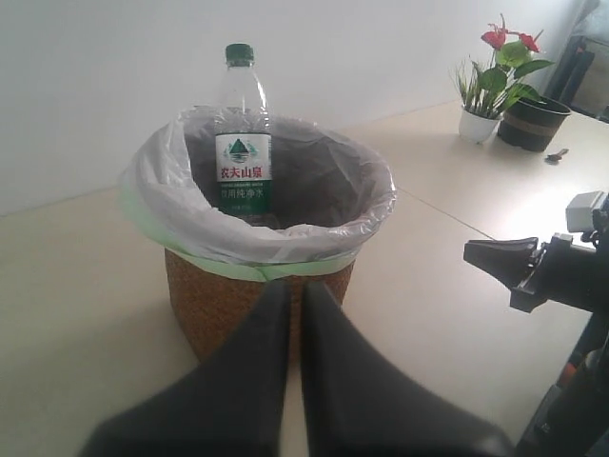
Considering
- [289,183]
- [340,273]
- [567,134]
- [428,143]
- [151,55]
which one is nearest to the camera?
[340,273]

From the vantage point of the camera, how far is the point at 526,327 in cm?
71.1

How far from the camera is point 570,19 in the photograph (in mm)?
2303

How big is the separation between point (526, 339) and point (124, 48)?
737 mm

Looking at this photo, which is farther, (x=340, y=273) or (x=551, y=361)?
(x=551, y=361)

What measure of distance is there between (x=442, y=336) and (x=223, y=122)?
1.355ft

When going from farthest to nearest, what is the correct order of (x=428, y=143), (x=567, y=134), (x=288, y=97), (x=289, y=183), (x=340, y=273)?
1. (x=567, y=134)
2. (x=428, y=143)
3. (x=288, y=97)
4. (x=289, y=183)
5. (x=340, y=273)

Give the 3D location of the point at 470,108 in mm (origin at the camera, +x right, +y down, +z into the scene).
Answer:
(491, -289, 1376)

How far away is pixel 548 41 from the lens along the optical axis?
87.82 inches

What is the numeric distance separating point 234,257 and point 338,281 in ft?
0.42

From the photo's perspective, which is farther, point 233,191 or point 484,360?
point 484,360

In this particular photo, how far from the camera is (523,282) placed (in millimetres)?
474

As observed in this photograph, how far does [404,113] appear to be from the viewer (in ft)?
4.95

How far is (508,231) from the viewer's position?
0.96 meters

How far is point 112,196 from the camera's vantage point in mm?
796

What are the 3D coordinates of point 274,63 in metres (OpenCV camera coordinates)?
(-0.058, -0.298, 0.974)

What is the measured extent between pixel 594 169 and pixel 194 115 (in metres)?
1.30

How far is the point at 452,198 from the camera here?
3.410ft

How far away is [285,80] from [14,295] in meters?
0.67

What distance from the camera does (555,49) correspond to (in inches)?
93.37

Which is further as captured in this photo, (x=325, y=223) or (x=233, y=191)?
(x=325, y=223)

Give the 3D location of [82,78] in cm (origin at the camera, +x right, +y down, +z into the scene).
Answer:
(-32.2, -18.8, 69.1)

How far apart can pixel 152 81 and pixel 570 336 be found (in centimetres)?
77.1
